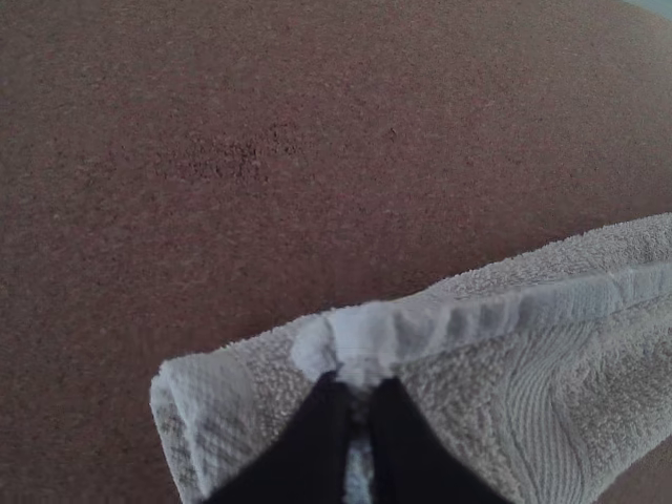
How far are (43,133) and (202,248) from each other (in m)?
0.069

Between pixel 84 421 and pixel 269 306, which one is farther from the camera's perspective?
pixel 269 306

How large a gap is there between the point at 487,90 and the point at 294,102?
96mm

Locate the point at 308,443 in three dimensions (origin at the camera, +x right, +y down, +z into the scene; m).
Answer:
(-0.009, 0.030, 0.092)

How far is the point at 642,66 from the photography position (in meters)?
0.330

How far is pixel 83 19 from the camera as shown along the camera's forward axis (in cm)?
17.6

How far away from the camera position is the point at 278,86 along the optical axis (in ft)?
0.664

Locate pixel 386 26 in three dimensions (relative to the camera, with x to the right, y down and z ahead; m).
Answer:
(0.011, -0.103, 0.235)

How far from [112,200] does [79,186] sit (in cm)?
1.3

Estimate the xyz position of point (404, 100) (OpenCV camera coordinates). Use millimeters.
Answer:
(17, -65, 225)

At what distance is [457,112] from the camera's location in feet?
0.775

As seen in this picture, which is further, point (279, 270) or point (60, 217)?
point (279, 270)

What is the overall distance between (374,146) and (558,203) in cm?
9.2

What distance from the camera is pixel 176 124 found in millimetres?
181

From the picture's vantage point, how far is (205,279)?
0.171 m

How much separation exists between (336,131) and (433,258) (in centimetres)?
5.8

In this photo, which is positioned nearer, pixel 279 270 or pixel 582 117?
pixel 279 270

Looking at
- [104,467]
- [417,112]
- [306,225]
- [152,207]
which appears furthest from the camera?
[417,112]

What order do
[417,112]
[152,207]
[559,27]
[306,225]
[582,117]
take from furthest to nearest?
[559,27] → [582,117] → [417,112] → [306,225] → [152,207]

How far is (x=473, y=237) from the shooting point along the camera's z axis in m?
0.219

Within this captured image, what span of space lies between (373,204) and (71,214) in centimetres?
10.5

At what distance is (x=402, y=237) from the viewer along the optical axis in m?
0.206

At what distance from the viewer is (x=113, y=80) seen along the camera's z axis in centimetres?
17.5
